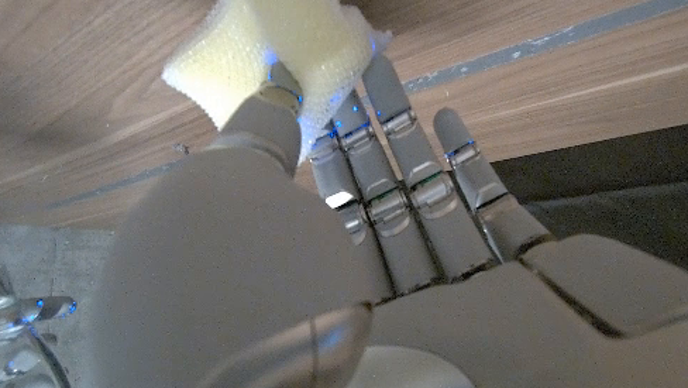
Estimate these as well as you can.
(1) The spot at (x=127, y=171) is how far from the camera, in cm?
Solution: 42.5 cm.
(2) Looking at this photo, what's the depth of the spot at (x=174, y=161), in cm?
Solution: 39.6 cm.
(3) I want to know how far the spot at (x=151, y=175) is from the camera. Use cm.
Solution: 44.4 cm.
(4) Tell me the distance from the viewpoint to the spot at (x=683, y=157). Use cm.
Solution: 33.8 cm.
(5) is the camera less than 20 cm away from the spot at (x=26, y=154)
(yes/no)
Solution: No.
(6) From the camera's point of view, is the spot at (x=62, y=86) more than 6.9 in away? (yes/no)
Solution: Yes.
